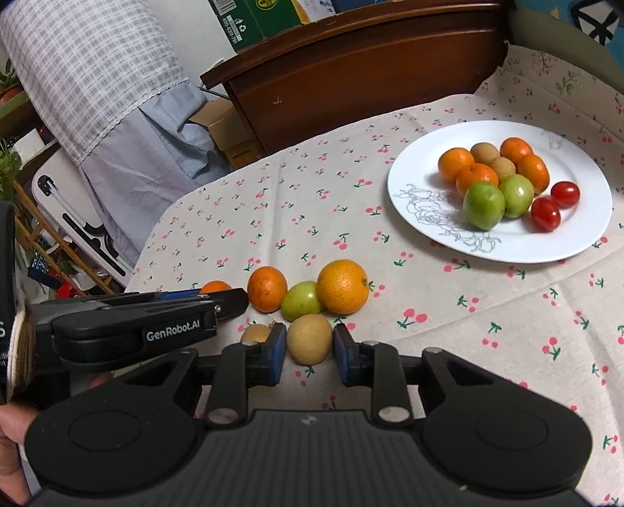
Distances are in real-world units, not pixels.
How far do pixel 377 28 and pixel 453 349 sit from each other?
397 mm

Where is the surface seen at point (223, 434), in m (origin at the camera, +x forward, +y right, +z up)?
(0.050, -0.017, -0.035)

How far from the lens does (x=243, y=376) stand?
0.247ft

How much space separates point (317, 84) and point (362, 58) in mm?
79

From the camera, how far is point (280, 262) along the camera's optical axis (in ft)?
0.791

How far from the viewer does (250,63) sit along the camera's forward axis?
34.6cm

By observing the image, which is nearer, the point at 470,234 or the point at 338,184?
the point at 470,234

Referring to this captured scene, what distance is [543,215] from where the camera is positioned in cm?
14.4

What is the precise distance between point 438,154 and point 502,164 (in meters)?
0.083

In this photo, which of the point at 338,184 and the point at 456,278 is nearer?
the point at 456,278

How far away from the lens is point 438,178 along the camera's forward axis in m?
0.231

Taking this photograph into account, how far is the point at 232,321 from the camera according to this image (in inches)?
8.58

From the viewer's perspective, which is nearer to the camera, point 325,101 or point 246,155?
point 325,101

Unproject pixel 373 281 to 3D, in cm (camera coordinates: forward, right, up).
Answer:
(19.3, 4.4, -1.3)

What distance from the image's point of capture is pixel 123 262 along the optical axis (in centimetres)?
78.2

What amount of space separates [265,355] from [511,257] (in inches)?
5.79

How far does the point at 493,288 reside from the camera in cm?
14.9

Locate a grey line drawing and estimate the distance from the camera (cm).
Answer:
(429, 203), 20.7 cm
